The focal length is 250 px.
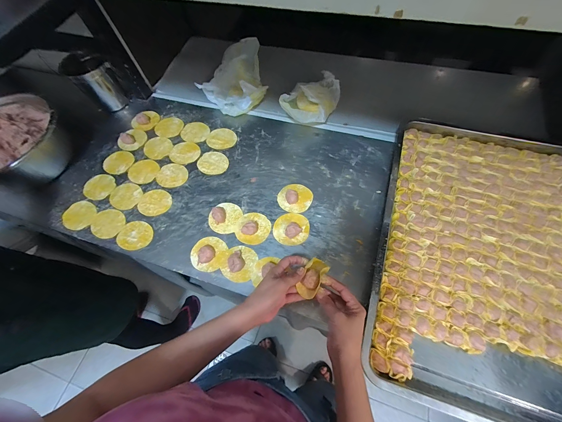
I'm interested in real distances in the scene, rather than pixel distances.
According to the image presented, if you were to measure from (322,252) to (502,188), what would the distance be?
0.416 m

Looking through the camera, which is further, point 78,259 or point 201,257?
point 78,259

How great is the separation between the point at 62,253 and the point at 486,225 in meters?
1.513

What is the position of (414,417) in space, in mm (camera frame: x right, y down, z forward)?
(553, 856, 1022)

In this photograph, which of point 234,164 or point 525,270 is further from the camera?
point 234,164

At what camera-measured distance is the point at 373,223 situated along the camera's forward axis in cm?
56.2

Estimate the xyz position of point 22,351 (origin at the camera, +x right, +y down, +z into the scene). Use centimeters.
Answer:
(-56.6, 30.7, 53.8)

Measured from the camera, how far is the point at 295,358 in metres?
1.148

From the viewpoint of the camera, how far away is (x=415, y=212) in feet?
1.725

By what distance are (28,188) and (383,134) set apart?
3.134 ft

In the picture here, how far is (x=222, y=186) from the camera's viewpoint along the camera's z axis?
24.74 inches

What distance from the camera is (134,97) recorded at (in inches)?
30.49

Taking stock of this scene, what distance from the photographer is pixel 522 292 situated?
0.445 m

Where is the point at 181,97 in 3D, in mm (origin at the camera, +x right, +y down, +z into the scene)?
(-361, -409, 889)

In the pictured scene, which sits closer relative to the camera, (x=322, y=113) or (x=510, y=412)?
(x=510, y=412)

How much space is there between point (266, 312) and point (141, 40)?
0.810 metres

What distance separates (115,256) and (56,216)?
0.648 metres

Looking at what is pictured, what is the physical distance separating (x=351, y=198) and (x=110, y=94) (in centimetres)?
75.6

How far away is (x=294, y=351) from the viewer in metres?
1.158

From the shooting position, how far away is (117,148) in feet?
2.337

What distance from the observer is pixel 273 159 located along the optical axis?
2.156 ft

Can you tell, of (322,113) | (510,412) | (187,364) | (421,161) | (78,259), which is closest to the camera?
(187,364)

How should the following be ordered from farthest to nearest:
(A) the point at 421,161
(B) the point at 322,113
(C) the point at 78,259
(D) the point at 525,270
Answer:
(C) the point at 78,259 → (B) the point at 322,113 → (A) the point at 421,161 → (D) the point at 525,270
